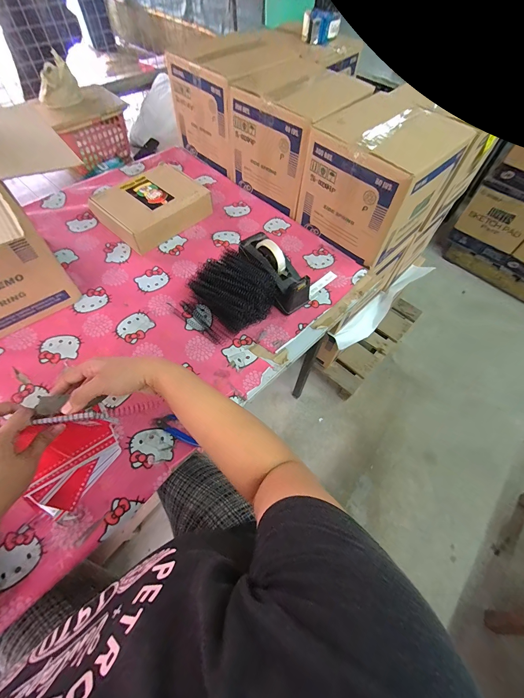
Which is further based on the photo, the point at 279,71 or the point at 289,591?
the point at 279,71

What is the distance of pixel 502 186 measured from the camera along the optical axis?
4.610 feet

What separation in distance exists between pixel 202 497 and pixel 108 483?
0.555 feet

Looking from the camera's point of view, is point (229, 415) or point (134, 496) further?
point (134, 496)

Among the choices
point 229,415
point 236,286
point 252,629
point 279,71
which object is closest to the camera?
point 252,629

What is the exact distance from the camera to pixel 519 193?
1.376 m

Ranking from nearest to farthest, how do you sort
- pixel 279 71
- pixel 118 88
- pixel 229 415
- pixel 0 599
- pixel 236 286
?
pixel 229 415, pixel 0 599, pixel 236 286, pixel 279 71, pixel 118 88

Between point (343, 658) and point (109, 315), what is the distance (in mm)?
728

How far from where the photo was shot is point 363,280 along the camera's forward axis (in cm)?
78.7

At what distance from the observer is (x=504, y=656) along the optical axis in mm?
937

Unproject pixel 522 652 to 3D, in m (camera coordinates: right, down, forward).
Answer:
(0.838, 0.977, 0.940)

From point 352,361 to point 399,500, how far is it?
58.5cm

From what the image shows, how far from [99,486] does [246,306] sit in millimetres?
451

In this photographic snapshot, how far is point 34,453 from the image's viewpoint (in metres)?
0.360

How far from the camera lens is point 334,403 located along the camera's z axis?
1380 millimetres

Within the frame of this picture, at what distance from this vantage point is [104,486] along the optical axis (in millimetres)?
518

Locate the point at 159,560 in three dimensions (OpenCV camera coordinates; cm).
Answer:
(-9.8, 20.2, 28.0)

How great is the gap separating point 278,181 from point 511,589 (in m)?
1.604

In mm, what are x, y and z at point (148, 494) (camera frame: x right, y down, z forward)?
(-201, 258, 517)

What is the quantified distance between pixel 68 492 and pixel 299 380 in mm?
921

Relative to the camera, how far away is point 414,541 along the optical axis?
1.146 m

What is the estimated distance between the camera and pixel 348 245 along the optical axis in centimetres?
81.7

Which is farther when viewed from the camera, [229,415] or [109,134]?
[109,134]
